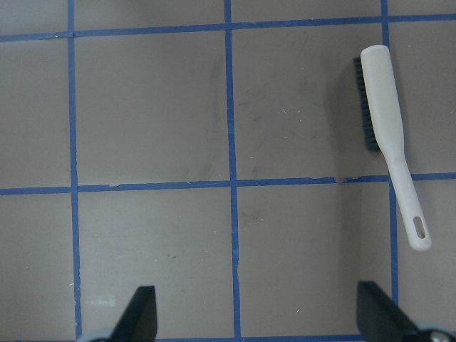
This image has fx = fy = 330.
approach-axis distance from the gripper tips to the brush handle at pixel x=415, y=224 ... 25.3cm.
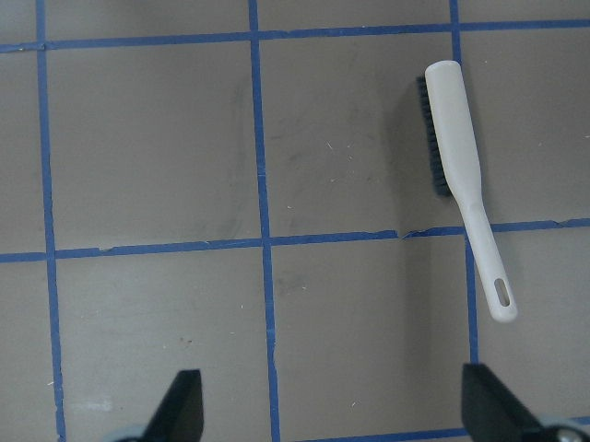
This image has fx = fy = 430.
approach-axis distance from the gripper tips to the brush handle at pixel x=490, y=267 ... 26.4cm.
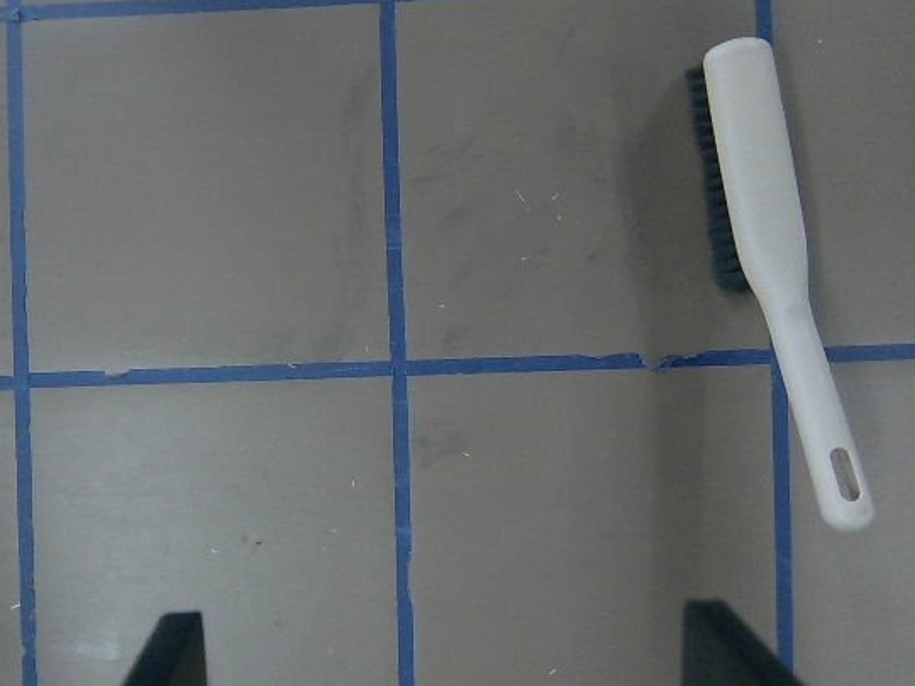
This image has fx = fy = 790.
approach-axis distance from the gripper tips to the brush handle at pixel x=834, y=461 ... 24.9cm.
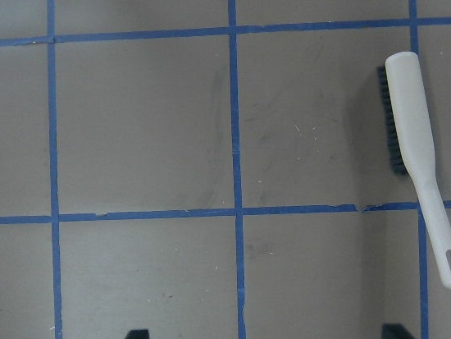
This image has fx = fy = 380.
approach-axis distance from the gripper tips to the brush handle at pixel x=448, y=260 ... 25.1cm.
